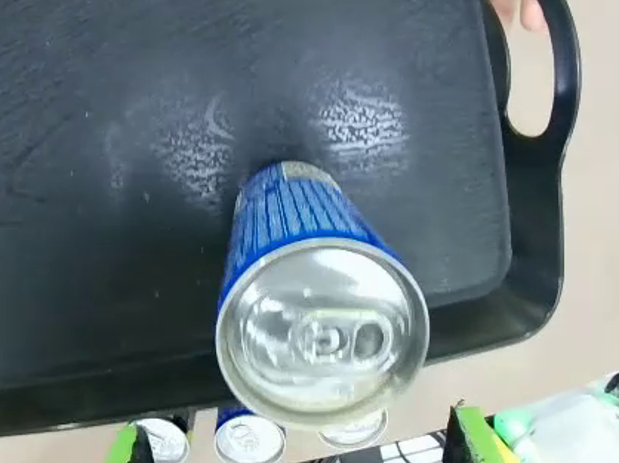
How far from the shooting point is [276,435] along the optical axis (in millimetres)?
358

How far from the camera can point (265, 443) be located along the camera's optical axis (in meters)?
0.359

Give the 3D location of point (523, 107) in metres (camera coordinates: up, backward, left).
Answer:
(0.115, -0.447, -0.191)

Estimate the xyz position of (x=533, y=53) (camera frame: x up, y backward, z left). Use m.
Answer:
(0.162, -0.434, -0.200)

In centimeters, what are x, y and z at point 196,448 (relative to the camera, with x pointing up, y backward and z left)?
(-23.1, -52.7, 12.0)

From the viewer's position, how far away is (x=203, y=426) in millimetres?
517

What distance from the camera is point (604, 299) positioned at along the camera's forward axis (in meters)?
0.510

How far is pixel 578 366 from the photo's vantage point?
0.532m

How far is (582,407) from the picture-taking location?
2.258ft

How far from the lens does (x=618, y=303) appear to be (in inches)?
20.20

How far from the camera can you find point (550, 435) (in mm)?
678

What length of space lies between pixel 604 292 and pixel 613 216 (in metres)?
0.082

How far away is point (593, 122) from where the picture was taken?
0.454 m
